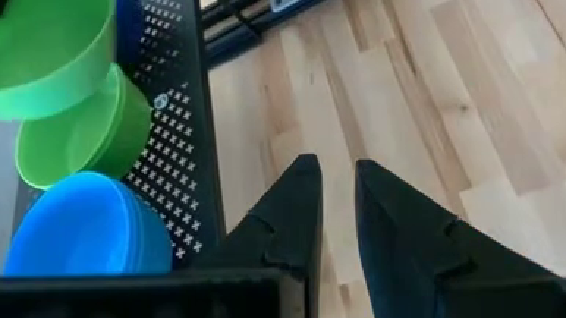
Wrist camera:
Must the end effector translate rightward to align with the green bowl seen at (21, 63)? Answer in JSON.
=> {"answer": false}
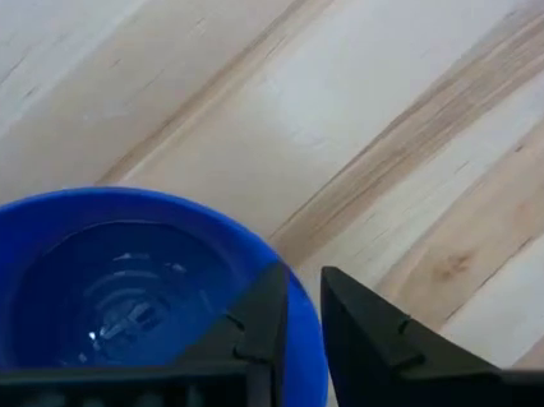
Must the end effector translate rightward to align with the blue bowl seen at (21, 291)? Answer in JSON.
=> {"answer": false}
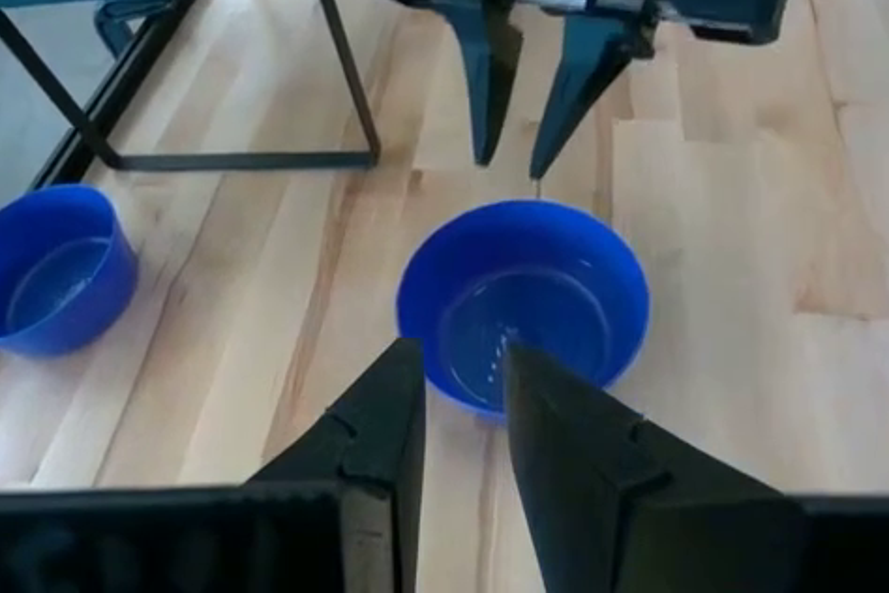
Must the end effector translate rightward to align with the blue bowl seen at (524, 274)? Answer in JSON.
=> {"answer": true}
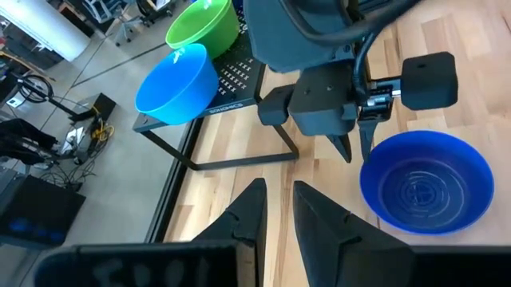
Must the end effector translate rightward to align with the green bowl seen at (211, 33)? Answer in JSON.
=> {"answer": false}
